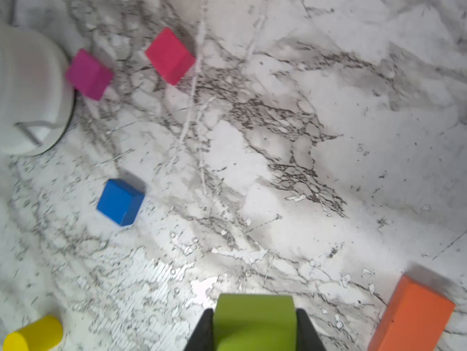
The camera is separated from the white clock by eighteen centimetres.
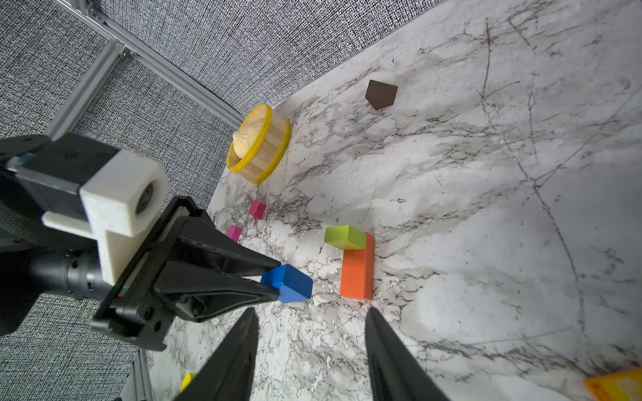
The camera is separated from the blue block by sixteen centimetres.
